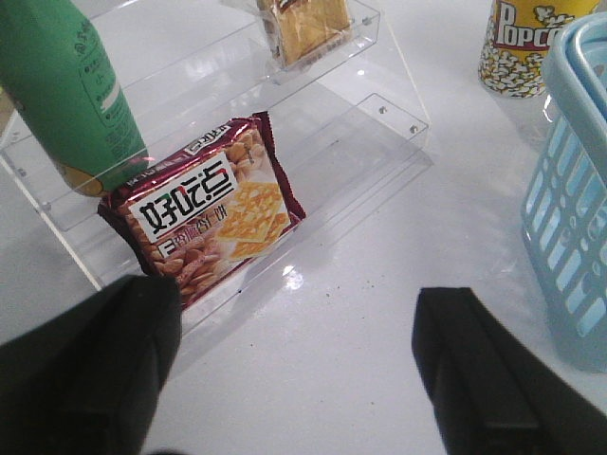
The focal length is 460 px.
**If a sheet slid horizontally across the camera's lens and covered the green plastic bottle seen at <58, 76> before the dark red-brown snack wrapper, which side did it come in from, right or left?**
left

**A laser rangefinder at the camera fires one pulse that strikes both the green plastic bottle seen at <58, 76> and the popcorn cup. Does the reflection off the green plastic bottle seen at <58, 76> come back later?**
no

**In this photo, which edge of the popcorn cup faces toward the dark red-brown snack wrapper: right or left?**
left

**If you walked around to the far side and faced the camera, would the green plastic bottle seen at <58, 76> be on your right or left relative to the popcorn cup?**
right

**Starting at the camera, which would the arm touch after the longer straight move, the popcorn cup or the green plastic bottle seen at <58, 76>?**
the popcorn cup

